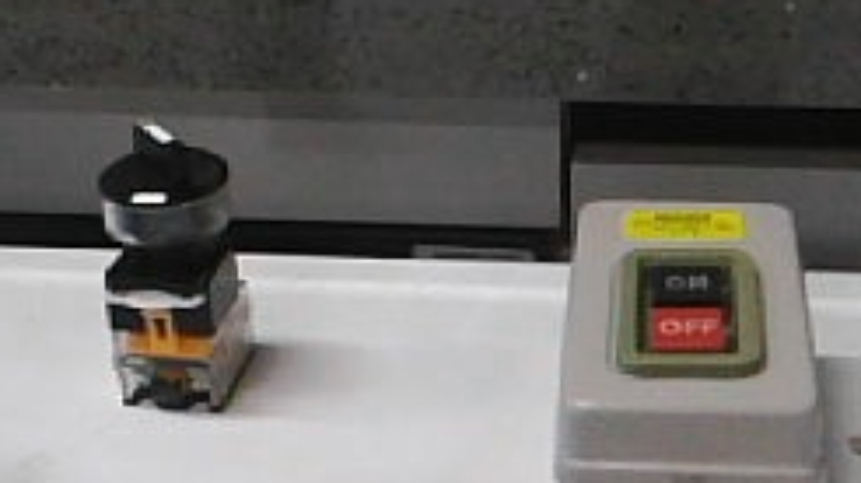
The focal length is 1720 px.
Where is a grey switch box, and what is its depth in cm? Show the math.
Location: (691, 425)
Edges: (561, 392), (817, 392)
Apparent span = 817 − 561 = 256 px
True span ≈ 5.6 cm
Depth = focal length × true span ÷ apparent span = 1720 × 5.6 ÷ 256 = 37.6 cm
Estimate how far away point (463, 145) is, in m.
0.531
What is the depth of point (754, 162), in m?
0.517
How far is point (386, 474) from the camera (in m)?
0.443
